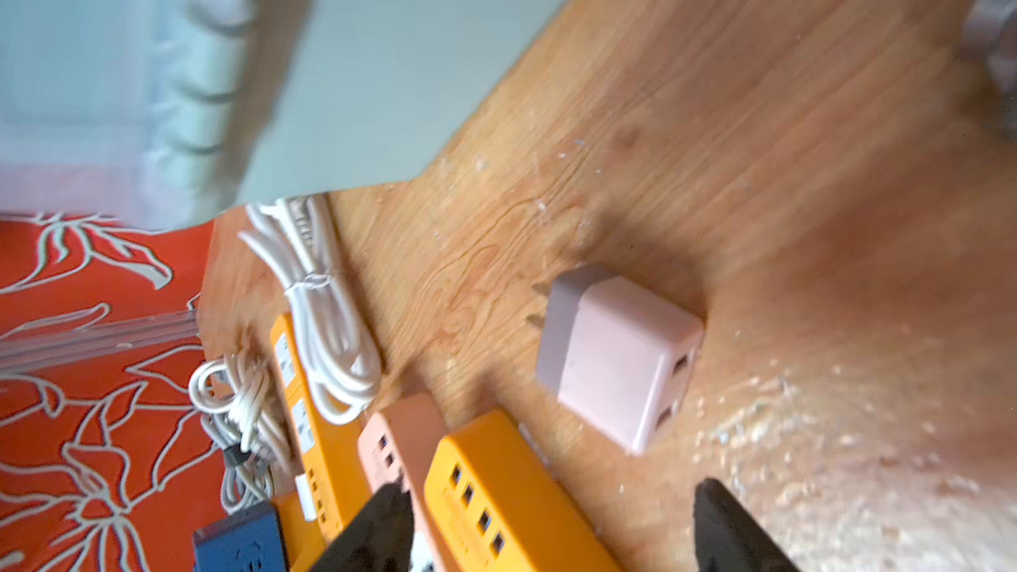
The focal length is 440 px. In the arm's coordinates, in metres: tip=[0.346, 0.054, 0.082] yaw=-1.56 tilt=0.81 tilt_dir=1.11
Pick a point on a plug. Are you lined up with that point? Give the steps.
Plug: pixel (617, 358)
Going straight down, the gripper lands at: (670, 419)
Gap right in the image: about -0.013 m
Gap up in the image: about 0.016 m
Image right, in the arm's axes = (cos(yaw), sin(yaw)) = (cos(-1.56), sin(-1.56)) = (0.011, -1.000)
Image up, in the arm's axes = (-sin(yaw), cos(yaw)) = (1.000, 0.011)
Move = gap right * image right + gap up * image up = -0.013 * (0.011, -1.000) + 0.016 * (1.000, 0.011) = (0.016, 0.013) m
Target = tip + move = (0.346, 0.054) + (0.016, 0.013) = (0.362, 0.067) m
Distance to move = sqrt(0.016^2 + 0.013^2) = 0.021 m
Lined up (within 0.02 m)? 0.021 >= 0.02, so no
